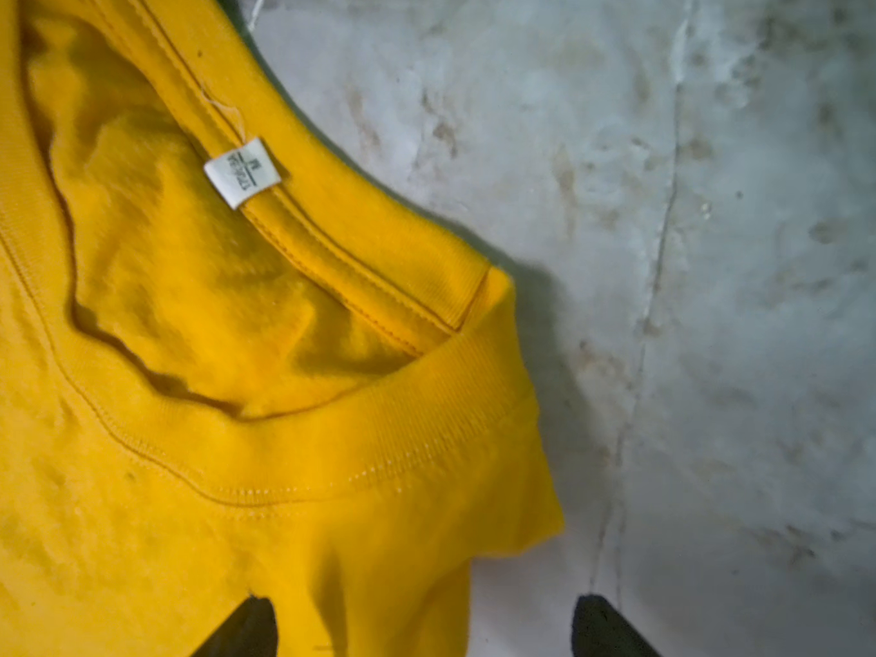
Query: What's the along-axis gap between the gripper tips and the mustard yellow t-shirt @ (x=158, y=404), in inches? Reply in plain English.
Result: The axial distance from the jaws to the mustard yellow t-shirt @ (x=158, y=404) is 1.5 in.
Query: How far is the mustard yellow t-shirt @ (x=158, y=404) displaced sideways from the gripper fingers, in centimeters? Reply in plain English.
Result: Measured sideways from the fingers, the position of the mustard yellow t-shirt @ (x=158, y=404) is 7.4 cm left.
